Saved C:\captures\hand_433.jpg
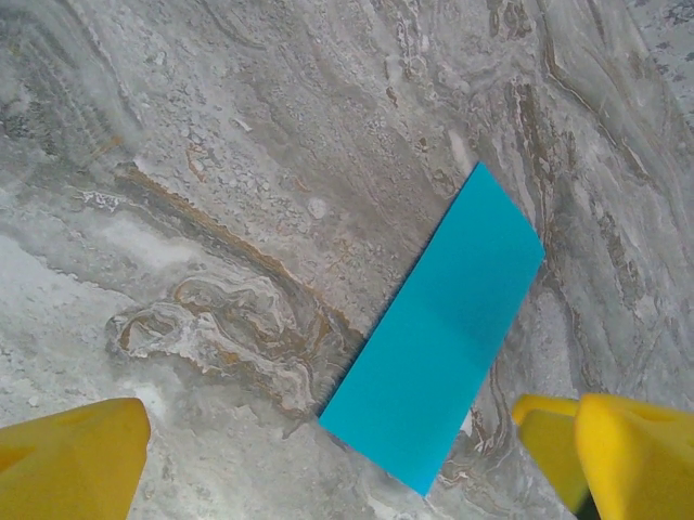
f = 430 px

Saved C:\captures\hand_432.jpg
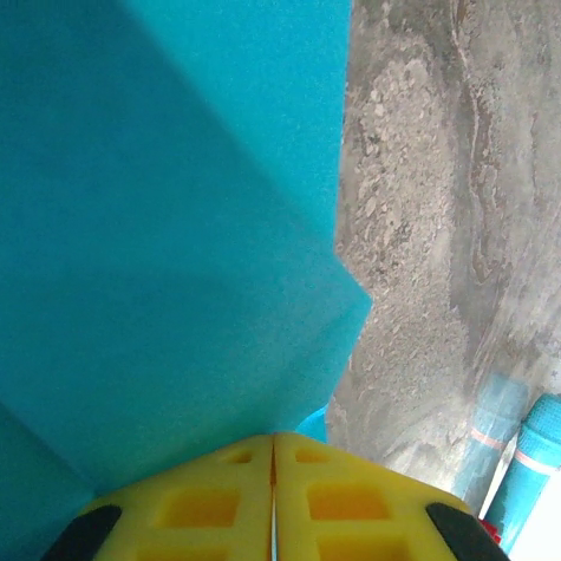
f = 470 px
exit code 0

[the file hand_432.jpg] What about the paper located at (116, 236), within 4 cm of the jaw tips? No
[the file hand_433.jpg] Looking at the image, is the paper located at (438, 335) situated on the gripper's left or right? Right
